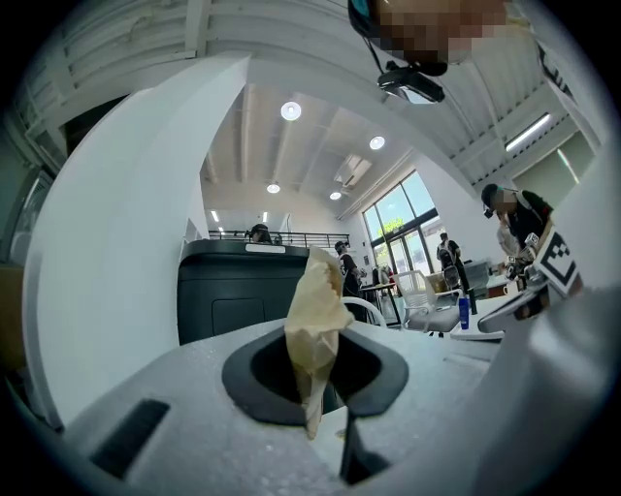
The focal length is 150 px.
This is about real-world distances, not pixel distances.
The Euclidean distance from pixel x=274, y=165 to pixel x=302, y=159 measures 4 feet.
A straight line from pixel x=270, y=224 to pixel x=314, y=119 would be 14 feet long.
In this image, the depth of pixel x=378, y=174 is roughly 17 feet.
